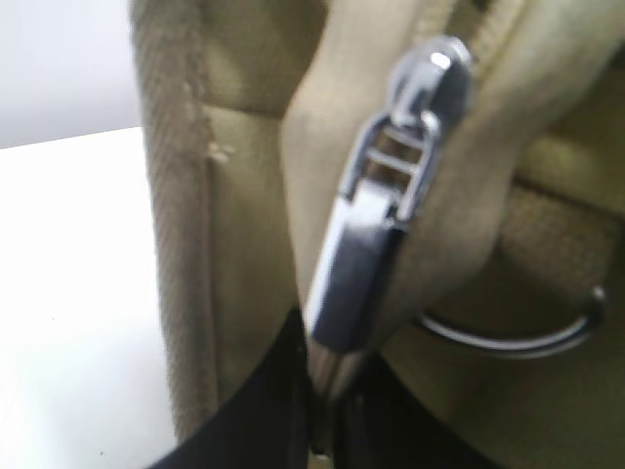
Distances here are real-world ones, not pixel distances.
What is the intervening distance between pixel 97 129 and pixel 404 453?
0.426 m

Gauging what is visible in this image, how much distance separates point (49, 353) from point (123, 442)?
53mm

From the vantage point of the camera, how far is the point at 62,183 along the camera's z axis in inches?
11.90

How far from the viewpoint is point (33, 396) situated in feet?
0.591

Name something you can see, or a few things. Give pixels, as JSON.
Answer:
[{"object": "zipper", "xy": [358, 258]}, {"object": "silvery metal ring", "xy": [518, 342]}]

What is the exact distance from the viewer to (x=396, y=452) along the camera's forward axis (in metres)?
0.064

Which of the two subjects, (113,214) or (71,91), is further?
(71,91)

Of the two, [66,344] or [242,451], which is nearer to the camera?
[242,451]

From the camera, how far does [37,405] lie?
0.177 m

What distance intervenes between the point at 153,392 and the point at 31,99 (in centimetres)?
28.8

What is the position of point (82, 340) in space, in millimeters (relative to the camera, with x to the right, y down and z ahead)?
(-97, 52, 205)

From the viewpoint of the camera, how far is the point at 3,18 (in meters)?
0.333

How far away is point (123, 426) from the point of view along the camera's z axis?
17.6cm

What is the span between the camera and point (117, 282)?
0.236m

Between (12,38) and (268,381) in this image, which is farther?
(12,38)

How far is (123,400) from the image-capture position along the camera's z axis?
0.185 meters

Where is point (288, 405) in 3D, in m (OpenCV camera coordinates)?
(-0.004, 0.030, 0.077)

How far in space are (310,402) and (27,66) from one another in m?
0.374
